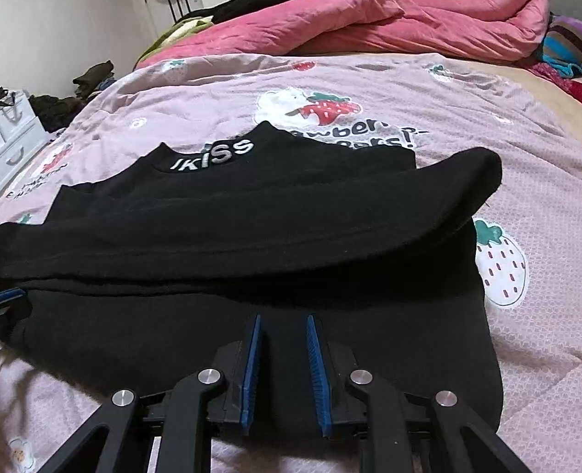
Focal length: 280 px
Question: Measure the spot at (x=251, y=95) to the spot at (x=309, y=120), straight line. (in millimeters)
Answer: 155

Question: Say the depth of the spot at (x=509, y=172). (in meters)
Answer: 0.203

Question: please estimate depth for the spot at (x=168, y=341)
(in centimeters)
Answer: 12.3

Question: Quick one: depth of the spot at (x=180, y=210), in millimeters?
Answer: 166

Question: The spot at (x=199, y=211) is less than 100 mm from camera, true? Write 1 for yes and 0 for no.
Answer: 0

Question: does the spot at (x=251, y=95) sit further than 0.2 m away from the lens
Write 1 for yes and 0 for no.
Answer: 1

